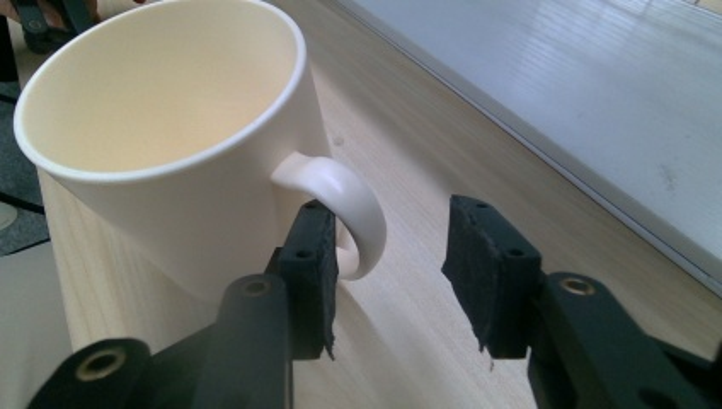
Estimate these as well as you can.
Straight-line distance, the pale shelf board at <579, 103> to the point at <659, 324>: 109 mm.
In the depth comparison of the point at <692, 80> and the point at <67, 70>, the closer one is the point at <67, 70>.
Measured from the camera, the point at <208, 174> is 89 mm away.
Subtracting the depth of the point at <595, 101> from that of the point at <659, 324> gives -46 mm.
